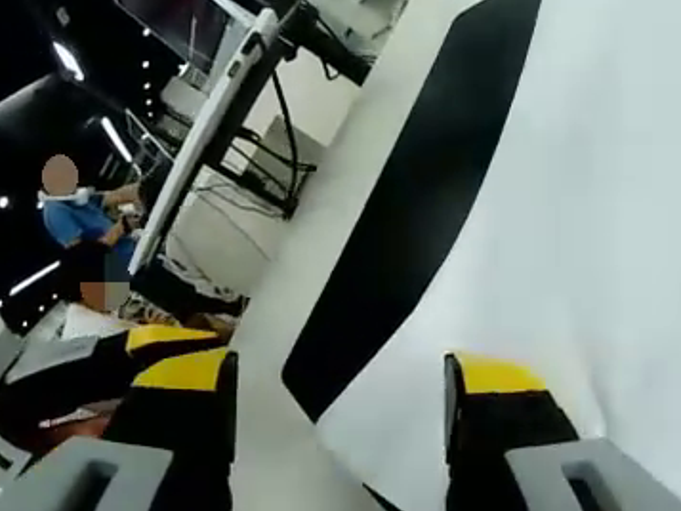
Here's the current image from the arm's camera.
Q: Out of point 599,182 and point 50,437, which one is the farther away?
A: point 50,437
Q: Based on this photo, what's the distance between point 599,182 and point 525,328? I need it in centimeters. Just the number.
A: 5.8
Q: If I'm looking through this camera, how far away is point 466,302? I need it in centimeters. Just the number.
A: 15.7
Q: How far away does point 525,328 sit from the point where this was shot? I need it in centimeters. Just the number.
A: 12.5
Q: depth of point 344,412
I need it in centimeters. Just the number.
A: 18.8
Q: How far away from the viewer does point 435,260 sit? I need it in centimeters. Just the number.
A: 18.7
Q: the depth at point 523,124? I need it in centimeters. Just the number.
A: 17.0
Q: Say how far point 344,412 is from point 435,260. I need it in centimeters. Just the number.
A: 8.6
